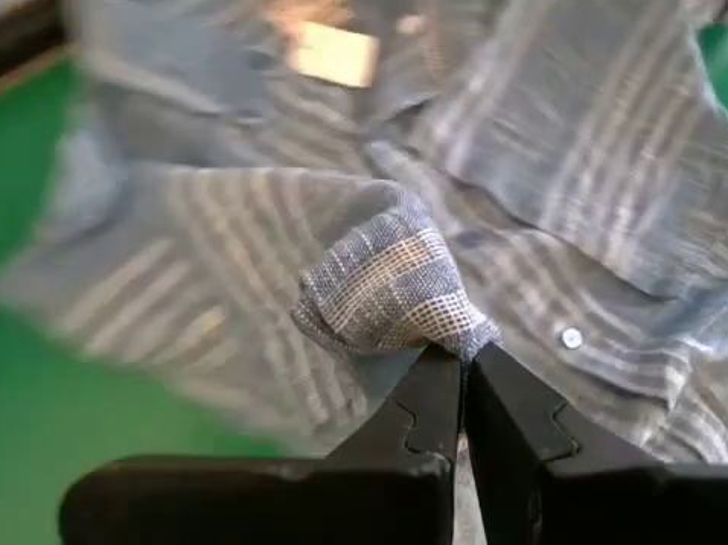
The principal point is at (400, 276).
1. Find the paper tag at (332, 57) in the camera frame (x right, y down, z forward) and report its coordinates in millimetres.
(-44, -142, 319)
